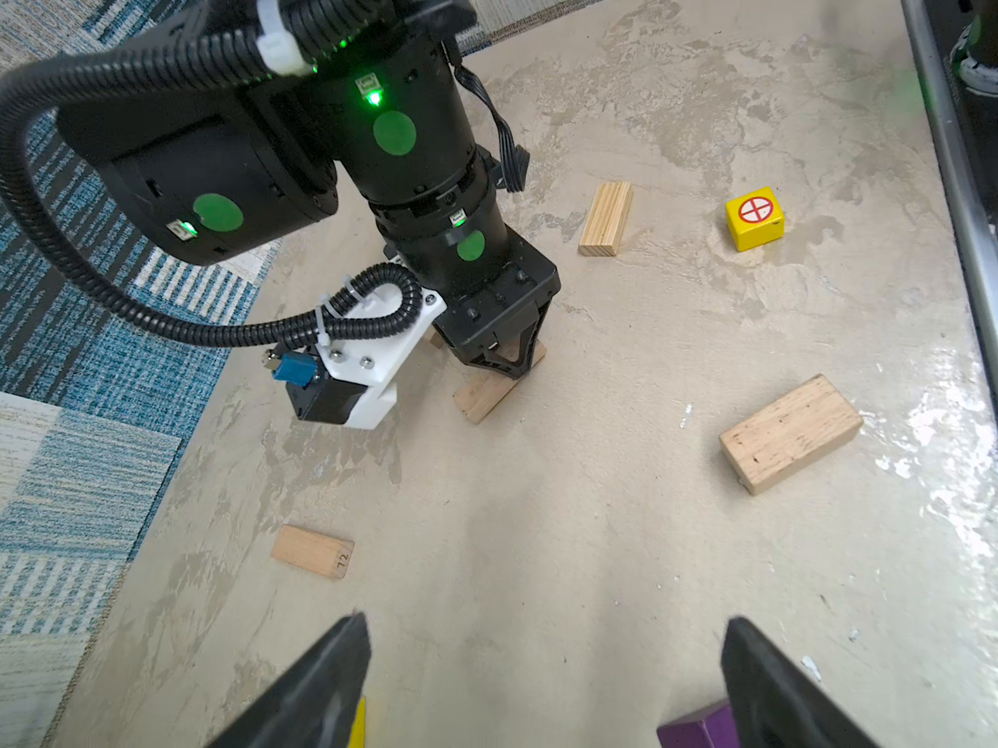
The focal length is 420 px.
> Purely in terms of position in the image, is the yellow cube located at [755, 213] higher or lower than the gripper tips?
In the image, the yellow cube located at [755, 213] appears higher than the gripper tips.
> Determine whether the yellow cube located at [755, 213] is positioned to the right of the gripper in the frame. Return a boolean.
true
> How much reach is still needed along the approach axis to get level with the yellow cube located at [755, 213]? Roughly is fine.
It's 9 inches.
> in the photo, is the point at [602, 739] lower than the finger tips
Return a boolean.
True.
